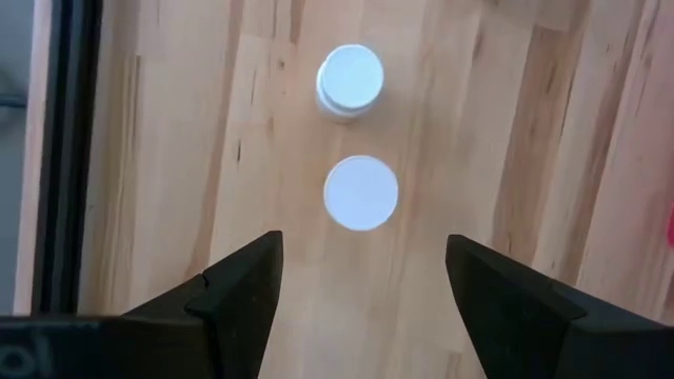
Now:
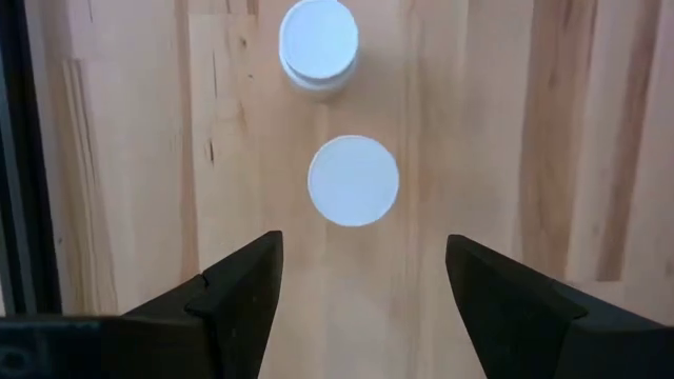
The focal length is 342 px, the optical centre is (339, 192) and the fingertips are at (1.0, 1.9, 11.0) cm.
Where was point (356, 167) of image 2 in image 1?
[367, 182]
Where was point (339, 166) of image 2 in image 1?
[353, 180]
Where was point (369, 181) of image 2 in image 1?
[375, 194]
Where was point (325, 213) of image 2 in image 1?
[336, 217]
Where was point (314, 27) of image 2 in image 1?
[350, 68]
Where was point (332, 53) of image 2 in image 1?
[360, 89]
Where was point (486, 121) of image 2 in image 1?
[473, 158]
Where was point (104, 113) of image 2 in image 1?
[152, 104]
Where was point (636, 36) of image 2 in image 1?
[601, 108]
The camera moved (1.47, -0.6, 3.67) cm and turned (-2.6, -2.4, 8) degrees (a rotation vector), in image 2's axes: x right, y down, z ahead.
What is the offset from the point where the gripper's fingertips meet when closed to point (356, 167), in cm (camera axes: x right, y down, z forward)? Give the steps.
Match in image 1: (367, 182)
Lens distortion: small
Without the rotation = (367, 182) rotated by (2.6, 2.4, -8) degrees = (379, 162)
Disparity in x = 379 - 356 = 23 px
Pixels from centre = 379 - 339 = 40 px
Depth = (focal length · move right - pixels from centre · move ahead) / disparity = (342 · 1.47 - 40 · 3.67) / 23 = (502.74 - 146.8) / 23 = 355.94 / 23 = 15.5 cm
Right of the camera = (x - centre x) · depth / focal length = (356 - 339) · 15.5 / 342 = 0.8 cm
Down from the camera = (y - centre y) · depth / focal length = (167 - 192) · 15.5 / 342 = -1.1 cm
From the fingertips = (right, down, depth) - fingertips = (0.8, -1.1, 15.5) - (1.0, 1.9, 11.0) = (-0.2, -3.0, 4.5) cm
Would closing now pinch that exact spot? no
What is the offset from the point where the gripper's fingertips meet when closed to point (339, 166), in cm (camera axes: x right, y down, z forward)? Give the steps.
Match in image 1: (353, 180)
Lens distortion: small
Without the rotation = (353, 180) rotated by (2.6, 2.4, -8) degrees = (364, 162)
Disparity in x = 364 - 339 = 25 px
Pixels from centre = 364 - 339 = 25 px
Depth = (focal length · move right - pixels from centre · move ahead) / disparity = (342 · 1.47 - 25 · 3.67) / 25 = (502.74 - 91.75) / 25 = 410.99 / 25 = 16.4 cm
Right of the camera = (x - centre x) · depth / focal length = (339 - 339) · 16.4 / 342 = 0.0 cm
Down from the camera = (y - centre y) · depth / focal length = (166 - 192) · 16.4 / 342 = -1.2 cm
From the fingertips = (right, down, depth) - fingertips = (0.0, -1.2, 16.4) - (1.0, 1.9, 11.0) = (-1.0, -3.1, 5.4) cm
Would closing now pinch that exact spot? no
